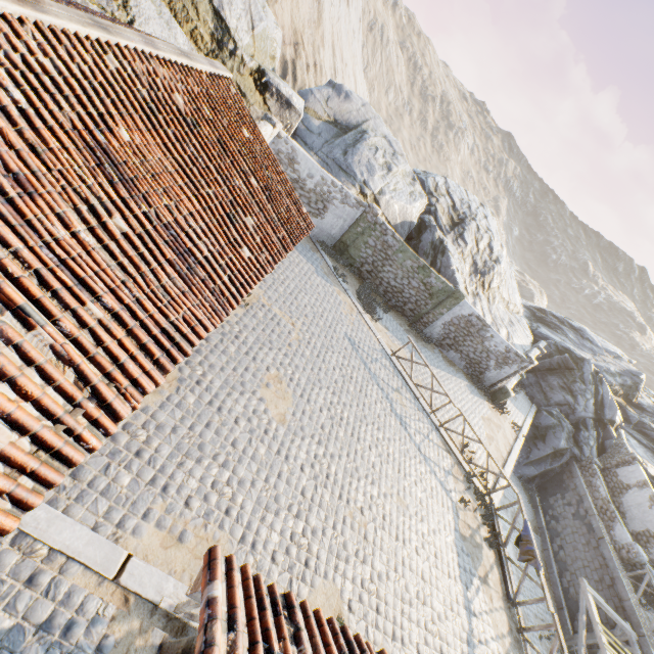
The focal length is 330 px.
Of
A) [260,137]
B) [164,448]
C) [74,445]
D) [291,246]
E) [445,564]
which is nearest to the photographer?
[74,445]

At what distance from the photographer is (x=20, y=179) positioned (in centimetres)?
317

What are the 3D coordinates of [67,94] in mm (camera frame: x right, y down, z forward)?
(-3141, -2819, 3965)

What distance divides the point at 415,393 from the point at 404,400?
1.04 metres

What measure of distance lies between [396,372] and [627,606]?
1562 centimetres

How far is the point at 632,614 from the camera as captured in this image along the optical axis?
49.0 feet

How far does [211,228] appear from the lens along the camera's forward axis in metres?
5.43

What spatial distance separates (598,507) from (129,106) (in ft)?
92.6

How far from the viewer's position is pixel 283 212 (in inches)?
319

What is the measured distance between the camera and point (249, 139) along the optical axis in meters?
7.93

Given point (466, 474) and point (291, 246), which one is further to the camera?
point (466, 474)

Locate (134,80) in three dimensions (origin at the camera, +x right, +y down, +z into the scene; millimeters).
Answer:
(-2994, -3835, 5082)

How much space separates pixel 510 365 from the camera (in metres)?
18.8

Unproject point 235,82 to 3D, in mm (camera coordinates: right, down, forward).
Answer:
(-3739, -10005, 13367)

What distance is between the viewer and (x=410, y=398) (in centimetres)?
1356

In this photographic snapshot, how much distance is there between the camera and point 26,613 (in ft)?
13.4

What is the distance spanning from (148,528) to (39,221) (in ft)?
16.0

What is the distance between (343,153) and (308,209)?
12.4 feet

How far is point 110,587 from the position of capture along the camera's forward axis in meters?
4.69

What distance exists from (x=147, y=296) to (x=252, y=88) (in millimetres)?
14031

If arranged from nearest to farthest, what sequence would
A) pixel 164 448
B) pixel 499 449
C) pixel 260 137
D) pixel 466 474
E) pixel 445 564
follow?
pixel 164 448 < pixel 260 137 < pixel 445 564 < pixel 466 474 < pixel 499 449

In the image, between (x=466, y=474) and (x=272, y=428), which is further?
(x=466, y=474)

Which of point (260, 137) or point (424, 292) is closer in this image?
point (260, 137)
